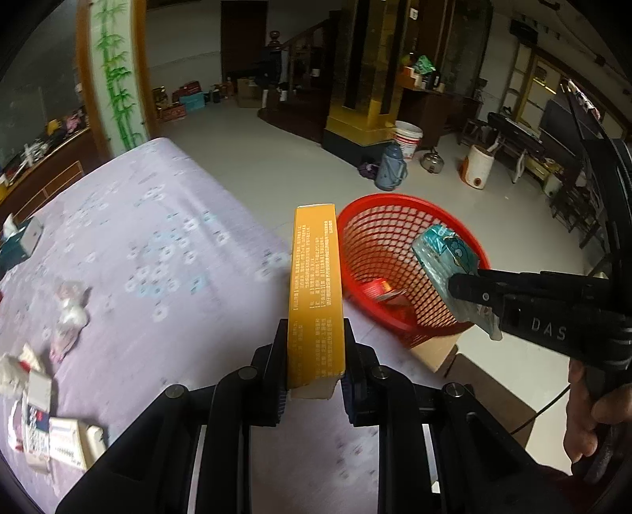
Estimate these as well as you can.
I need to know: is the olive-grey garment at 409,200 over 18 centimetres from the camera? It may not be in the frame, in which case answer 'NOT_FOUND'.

NOT_FOUND

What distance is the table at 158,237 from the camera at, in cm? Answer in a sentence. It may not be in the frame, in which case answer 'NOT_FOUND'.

Its depth is about 28.4 centimetres.

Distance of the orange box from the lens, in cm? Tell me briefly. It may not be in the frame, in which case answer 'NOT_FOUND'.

About 10.9 centimetres.

